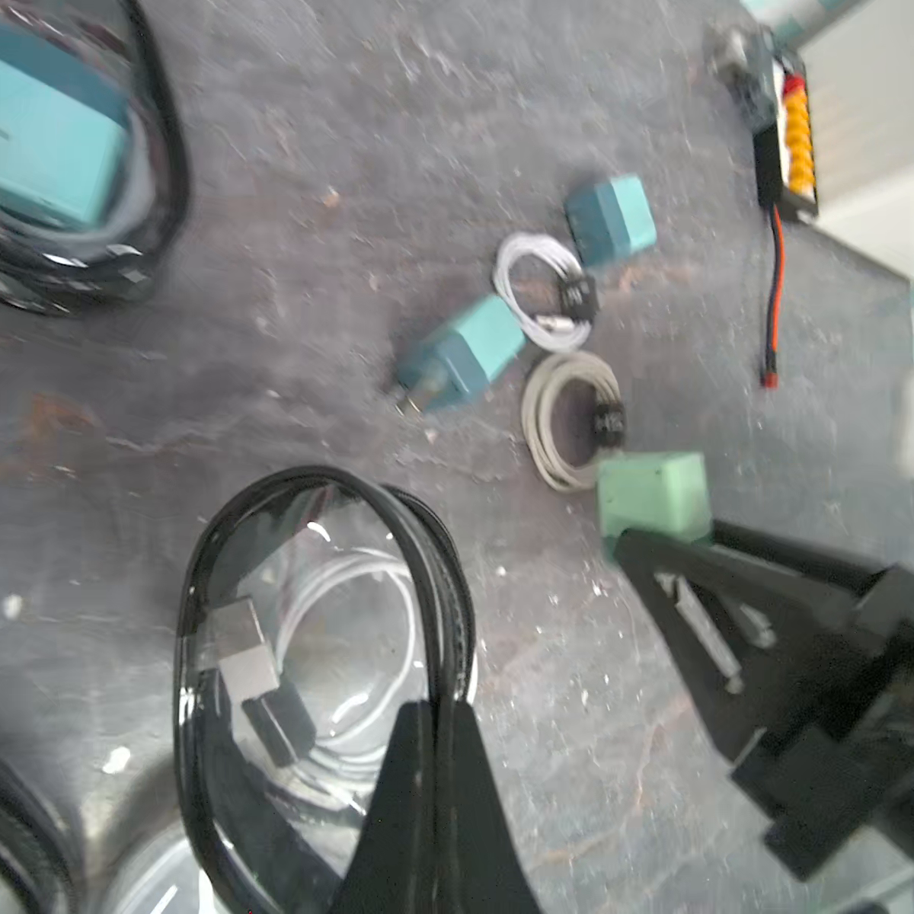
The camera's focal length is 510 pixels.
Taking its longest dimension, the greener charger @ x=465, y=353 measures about 64 mm.
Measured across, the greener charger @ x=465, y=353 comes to 31 mm.
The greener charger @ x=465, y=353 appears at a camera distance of 214 mm.
